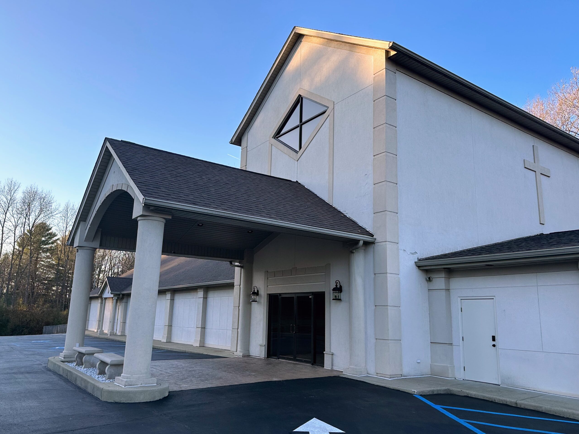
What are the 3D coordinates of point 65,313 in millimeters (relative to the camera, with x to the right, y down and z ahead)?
(-20870, 9034, 39775)

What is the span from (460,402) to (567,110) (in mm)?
27027

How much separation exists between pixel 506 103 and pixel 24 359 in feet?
62.8

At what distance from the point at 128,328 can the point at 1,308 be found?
3417 cm

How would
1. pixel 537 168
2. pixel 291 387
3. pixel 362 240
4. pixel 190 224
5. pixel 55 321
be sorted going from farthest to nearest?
pixel 55 321 > pixel 537 168 > pixel 190 224 > pixel 362 240 > pixel 291 387

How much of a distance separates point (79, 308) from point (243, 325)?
19.3 ft

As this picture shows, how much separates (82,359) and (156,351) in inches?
304

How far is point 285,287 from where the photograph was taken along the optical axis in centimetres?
1497

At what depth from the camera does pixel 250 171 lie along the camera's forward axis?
14.7 metres

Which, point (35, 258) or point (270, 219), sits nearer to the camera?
point (270, 219)

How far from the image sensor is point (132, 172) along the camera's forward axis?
30.3ft

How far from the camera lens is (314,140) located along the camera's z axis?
14.8m

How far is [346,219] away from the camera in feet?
40.6

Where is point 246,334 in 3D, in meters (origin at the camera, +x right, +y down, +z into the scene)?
(-1.63, 4.46, 16.22)

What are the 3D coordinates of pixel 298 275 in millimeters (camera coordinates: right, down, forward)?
(300, 1982, 14469)

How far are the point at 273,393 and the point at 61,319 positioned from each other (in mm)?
36826

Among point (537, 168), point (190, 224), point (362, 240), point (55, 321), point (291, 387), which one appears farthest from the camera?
point (55, 321)

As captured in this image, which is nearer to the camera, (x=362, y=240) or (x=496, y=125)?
(x=362, y=240)

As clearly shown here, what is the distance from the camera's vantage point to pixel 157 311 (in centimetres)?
2681

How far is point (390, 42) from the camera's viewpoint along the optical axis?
11.8m

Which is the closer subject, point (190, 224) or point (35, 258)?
point (190, 224)

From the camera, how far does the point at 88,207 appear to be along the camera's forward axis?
13.1 metres

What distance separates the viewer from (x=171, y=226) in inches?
545
